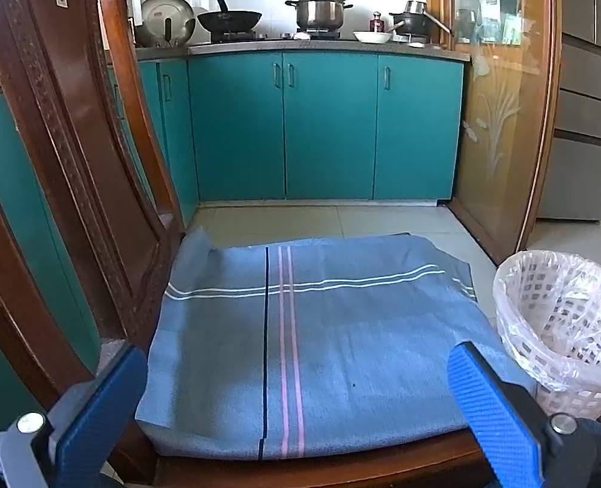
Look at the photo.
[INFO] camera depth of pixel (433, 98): 156.0cm
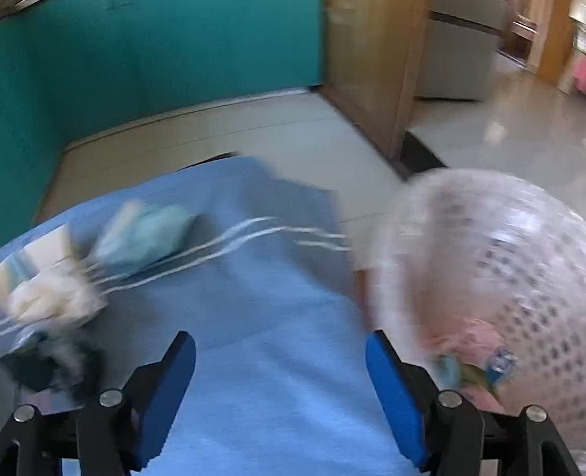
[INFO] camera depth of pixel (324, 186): 101.9cm
